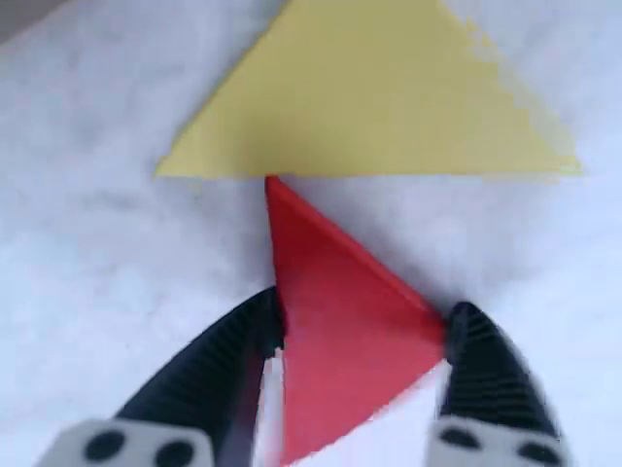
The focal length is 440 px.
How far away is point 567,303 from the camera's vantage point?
0.429 feet

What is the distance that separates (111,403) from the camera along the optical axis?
0.154 m

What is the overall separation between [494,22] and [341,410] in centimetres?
11.9

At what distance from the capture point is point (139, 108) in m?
0.107

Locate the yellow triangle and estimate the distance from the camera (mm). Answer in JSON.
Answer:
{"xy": [373, 98], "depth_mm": 104}

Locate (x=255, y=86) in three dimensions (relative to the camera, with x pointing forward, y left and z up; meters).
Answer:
(0.103, 0.012, 0.033)

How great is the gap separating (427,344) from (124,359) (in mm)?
96

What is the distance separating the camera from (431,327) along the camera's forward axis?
126 millimetres

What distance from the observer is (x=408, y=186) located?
4.54 inches

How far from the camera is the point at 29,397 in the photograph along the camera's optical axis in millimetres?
154

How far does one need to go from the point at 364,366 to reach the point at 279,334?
2.9cm

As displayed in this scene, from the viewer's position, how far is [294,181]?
0.378 ft

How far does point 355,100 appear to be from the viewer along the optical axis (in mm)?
104

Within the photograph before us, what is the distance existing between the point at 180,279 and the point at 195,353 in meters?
0.035

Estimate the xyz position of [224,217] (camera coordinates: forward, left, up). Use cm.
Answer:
(12.1, 2.2, 0.3)
